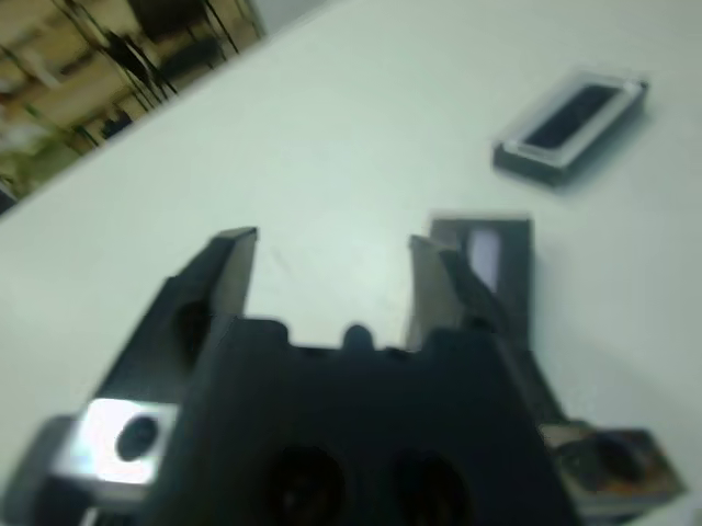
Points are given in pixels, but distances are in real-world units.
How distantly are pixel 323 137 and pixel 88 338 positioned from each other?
0.282m

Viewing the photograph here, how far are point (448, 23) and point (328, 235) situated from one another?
31.8cm

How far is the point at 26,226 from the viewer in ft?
1.350

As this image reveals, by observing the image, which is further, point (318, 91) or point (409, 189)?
point (318, 91)

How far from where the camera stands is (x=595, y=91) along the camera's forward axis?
0.226 m

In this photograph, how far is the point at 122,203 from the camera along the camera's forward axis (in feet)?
1.212

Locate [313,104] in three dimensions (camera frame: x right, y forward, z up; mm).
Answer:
(-22, 369, 182)

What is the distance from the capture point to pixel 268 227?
0.287 m

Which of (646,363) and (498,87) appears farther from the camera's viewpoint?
(498,87)

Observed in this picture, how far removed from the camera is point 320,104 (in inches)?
14.36

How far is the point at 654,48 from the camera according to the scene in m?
0.265

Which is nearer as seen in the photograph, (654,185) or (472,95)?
(654,185)

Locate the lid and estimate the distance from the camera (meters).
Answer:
(493,263), 0.176 meters

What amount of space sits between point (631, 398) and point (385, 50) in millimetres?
402

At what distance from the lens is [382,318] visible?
0.207m

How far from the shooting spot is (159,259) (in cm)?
29.9

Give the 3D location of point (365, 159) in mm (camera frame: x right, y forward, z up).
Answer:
(31, 297, 97)

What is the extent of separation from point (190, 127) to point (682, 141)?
0.481 metres
